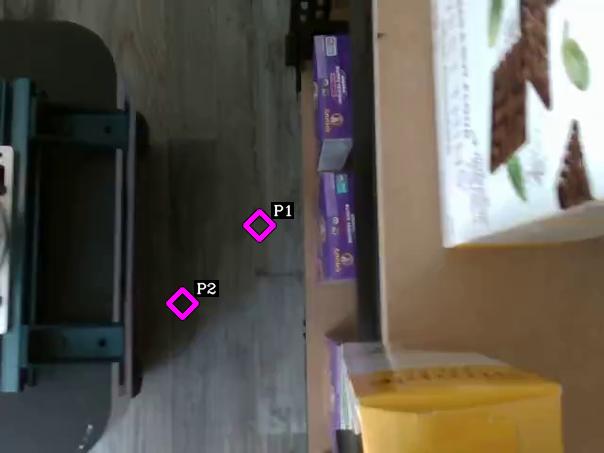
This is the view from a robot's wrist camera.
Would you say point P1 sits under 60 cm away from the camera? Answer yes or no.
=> No
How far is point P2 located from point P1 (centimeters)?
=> 18.9
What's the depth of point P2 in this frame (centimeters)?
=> 98.1
